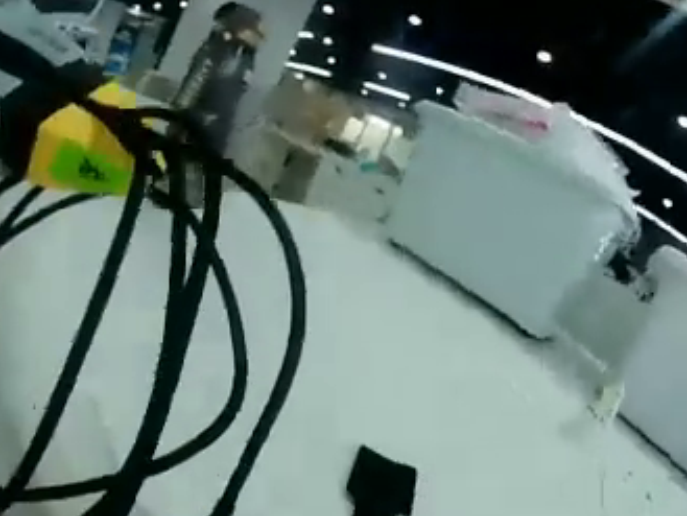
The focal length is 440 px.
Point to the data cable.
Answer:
(92, 343)

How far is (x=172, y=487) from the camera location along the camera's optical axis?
0.146 m

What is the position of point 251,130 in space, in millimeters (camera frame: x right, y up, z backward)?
(-779, 1156, -3774)

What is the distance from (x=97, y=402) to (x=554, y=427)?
0.401 meters

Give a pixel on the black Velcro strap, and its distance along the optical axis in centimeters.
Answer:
(376, 491), 19.1 centimeters

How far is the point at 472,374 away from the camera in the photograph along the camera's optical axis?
41.0 cm

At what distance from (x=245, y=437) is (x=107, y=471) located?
0.238 feet

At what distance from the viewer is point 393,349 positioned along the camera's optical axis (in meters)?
0.377

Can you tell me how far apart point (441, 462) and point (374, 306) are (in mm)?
235

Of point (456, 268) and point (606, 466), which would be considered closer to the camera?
point (606, 466)

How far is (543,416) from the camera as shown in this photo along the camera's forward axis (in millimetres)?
394

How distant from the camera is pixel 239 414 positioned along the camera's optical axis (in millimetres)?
208

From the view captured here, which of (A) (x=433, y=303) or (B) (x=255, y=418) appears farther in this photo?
(A) (x=433, y=303)

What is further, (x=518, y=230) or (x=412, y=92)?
(x=412, y=92)

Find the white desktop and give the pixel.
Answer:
[479, 406]

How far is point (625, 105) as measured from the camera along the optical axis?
373.2 cm

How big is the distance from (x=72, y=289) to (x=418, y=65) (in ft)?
17.987

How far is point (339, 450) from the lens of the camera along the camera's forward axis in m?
0.218

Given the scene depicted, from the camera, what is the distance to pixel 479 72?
4.769 meters

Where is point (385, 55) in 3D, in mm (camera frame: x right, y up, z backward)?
(570, 2544, -5101)
